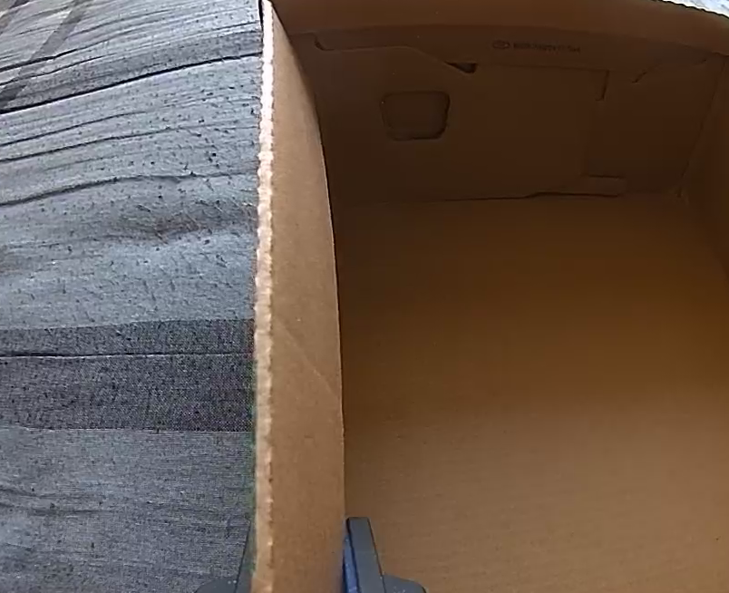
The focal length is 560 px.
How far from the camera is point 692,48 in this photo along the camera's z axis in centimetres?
20.9

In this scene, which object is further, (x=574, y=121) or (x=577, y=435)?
(x=574, y=121)

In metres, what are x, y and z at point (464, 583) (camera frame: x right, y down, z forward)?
(0.034, 0.090, 0.161)

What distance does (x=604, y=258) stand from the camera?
25.1cm

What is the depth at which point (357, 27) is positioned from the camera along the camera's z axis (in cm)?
20.2

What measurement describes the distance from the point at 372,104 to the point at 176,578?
0.199 meters

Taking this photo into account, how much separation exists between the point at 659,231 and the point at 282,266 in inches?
9.25

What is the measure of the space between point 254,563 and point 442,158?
0.715 ft

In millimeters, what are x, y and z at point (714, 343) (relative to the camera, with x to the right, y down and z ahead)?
(162, 14, 221)

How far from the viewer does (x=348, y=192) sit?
261 millimetres

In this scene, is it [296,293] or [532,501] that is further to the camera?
[532,501]

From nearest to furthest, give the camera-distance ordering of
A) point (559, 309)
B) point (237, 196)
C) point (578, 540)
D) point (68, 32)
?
point (578, 540) → point (559, 309) → point (237, 196) → point (68, 32)

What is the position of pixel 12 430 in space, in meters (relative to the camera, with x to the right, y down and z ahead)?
(-0.146, 0.051, 0.195)

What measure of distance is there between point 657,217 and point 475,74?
0.129 m

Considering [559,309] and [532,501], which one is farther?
[559,309]

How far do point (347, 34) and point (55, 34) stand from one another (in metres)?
0.439

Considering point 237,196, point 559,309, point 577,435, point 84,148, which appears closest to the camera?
point 577,435

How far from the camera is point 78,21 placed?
0.481 metres

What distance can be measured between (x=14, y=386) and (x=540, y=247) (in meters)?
0.248

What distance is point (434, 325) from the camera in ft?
0.740

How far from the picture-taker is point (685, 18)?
198 millimetres

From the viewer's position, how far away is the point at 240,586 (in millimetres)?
84

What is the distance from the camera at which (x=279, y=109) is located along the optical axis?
142 millimetres
